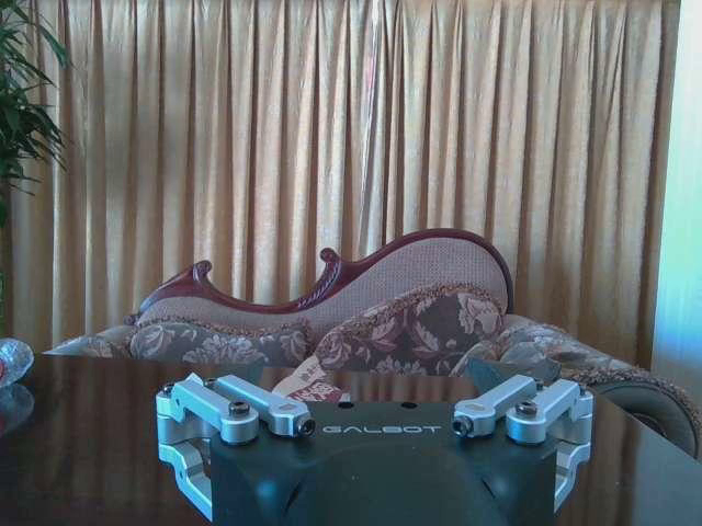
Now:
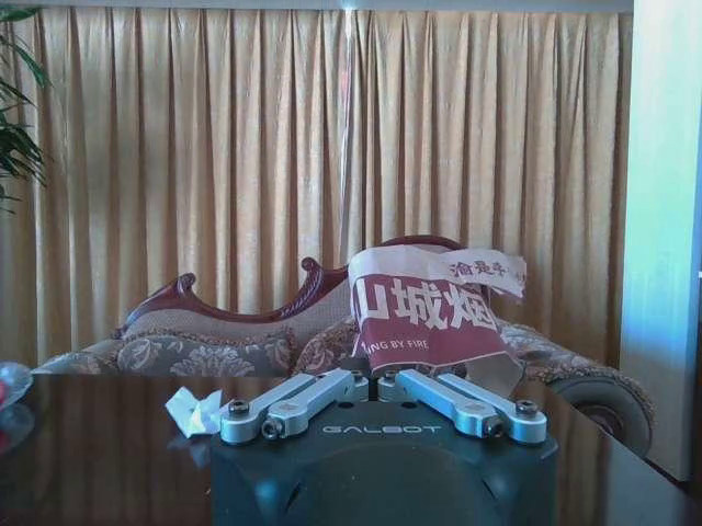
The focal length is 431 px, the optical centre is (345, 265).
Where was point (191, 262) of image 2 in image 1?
[207, 250]
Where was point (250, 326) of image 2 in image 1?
[266, 316]
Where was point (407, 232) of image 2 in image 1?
[429, 226]
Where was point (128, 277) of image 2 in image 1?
[144, 264]
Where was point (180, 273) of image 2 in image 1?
[196, 260]
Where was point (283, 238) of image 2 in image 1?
[301, 228]
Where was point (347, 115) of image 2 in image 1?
[371, 104]
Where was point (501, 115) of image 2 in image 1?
[532, 107]
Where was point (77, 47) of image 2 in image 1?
[100, 29]
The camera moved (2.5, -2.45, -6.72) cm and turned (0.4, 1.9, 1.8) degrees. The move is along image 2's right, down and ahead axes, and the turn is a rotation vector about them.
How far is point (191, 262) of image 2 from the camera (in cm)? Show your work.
Same point in image 1: (207, 250)
Lens distortion: small
Without the rotation = (207, 250) rotated by (-0.4, -1.9, -1.8) degrees = (191, 257)
Shift in y = 257 - 262 = -5 px, too small to triangulate
Depth by eye ≈ 248.0 cm
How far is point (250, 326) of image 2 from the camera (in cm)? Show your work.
Same point in image 1: (266, 316)
Lens distortion: small
Without the rotation = (266, 316) rotated by (-0.4, -1.9, -1.8) degrees = (253, 322)
Shift in y = 322 - 326 = -4 px, too small to triangulate
Depth by eye ≈ 188.7 cm
